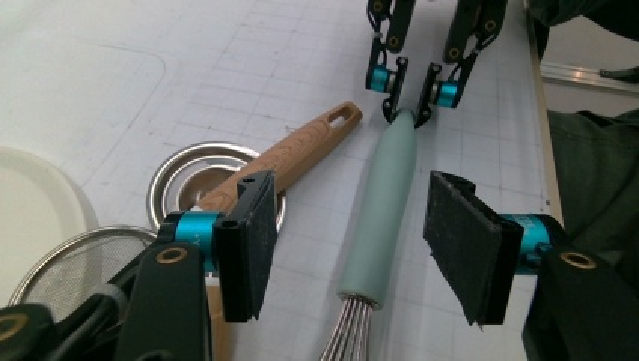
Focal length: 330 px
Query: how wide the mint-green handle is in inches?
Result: 0.8
